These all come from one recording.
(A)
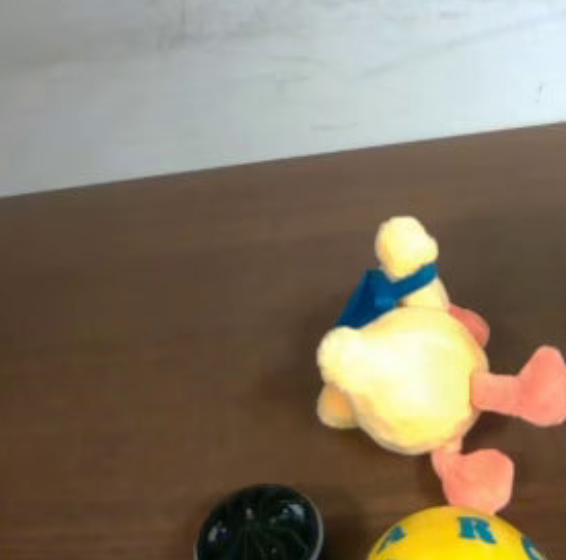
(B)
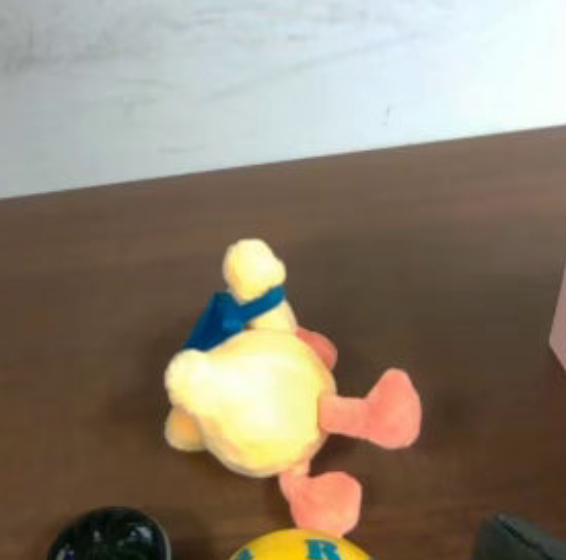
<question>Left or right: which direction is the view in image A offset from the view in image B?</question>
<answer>left</answer>
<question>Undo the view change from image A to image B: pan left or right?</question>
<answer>left</answer>
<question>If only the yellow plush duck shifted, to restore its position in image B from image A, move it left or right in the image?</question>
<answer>left</answer>
